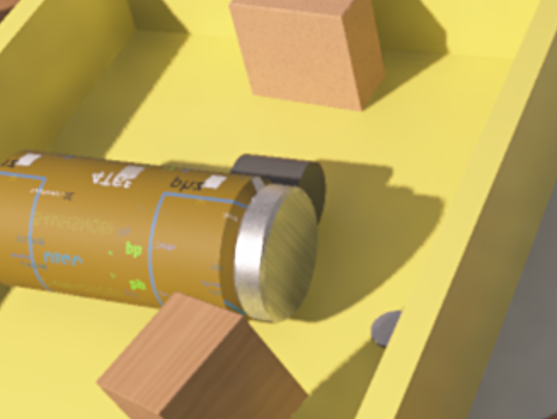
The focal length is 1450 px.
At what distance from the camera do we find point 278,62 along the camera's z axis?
0.79 meters

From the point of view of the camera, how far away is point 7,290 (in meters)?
0.74

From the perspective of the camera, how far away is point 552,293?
2.175 ft

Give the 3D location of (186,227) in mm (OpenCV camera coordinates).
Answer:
(-41, 8, 649)

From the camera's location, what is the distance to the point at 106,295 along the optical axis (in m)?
0.68

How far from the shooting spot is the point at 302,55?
0.78 meters

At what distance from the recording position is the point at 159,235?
2.145ft

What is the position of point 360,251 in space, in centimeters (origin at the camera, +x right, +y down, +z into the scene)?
(4.0, 2.0, 70.6)

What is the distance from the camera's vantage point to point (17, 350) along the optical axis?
704 mm

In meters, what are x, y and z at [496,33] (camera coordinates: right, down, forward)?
(0.119, -0.096, 0.787)

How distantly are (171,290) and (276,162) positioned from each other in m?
0.09

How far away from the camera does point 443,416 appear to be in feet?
1.93

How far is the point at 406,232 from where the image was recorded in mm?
709
